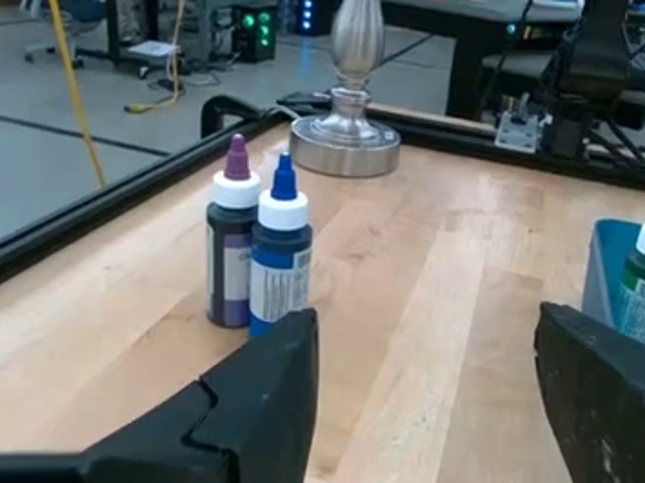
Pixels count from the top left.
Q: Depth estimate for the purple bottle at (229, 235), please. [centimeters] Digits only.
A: 34.7
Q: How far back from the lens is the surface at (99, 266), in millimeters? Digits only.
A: 427
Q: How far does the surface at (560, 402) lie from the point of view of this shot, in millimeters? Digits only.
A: 91
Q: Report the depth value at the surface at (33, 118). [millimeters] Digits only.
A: 3074
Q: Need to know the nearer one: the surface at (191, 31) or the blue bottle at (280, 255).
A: blue bottle at (280, 255)
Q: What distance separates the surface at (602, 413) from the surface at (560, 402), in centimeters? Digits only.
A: 1.3
